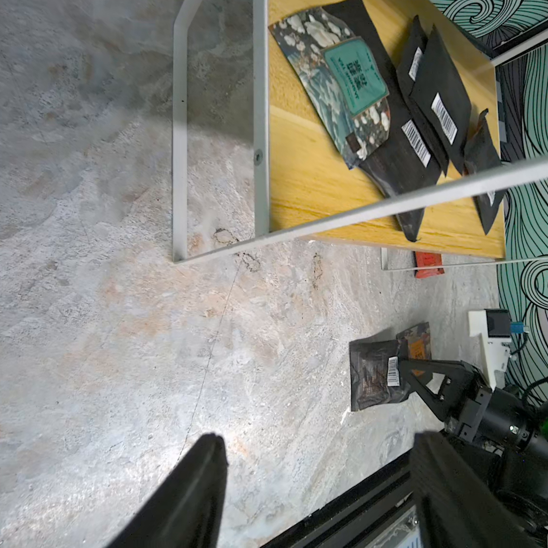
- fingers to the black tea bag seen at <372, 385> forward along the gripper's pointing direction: 25.3 cm
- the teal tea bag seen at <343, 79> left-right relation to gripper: right
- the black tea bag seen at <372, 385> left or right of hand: right
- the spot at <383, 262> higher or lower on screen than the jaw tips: higher
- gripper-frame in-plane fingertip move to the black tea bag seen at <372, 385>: right by 7.0 cm, down by 23.9 cm
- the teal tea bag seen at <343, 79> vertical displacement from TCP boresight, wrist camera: up by 9.3 cm
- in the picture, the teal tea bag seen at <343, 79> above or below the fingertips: above
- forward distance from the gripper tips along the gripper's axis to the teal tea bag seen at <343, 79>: 14.4 cm
